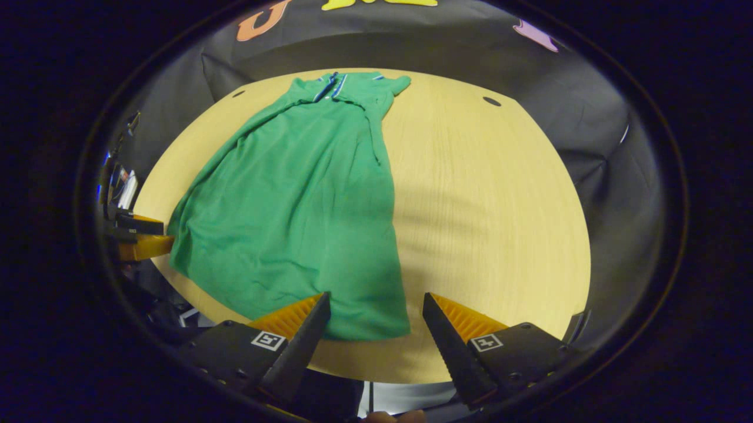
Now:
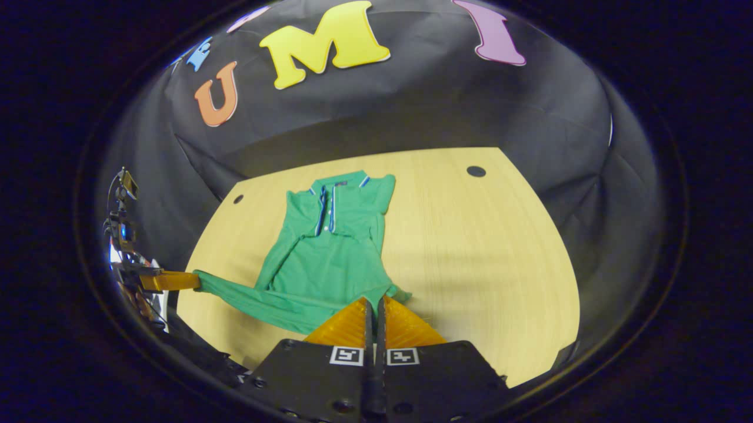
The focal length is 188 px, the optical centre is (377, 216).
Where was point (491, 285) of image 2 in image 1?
[506, 176]
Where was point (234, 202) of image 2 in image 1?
[233, 96]
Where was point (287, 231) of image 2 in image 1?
[283, 99]
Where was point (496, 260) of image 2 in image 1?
[509, 159]
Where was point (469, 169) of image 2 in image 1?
[486, 98]
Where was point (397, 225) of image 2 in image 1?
[406, 107]
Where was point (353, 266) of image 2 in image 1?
[347, 122]
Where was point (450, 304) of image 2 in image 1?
[461, 177]
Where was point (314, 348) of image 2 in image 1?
on the gripper
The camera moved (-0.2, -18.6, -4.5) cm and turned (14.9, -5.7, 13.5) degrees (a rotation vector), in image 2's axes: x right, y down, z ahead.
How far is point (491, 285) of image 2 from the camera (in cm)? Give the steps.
Match in image 1: (506, 176)
Lens distortion: too large to triangulate
Estimated depth ≈ 25.9 cm
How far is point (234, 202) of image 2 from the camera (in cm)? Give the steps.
Match in image 1: (233, 96)
Lens distortion: too large to triangulate
Estimated depth ≈ 60.6 cm
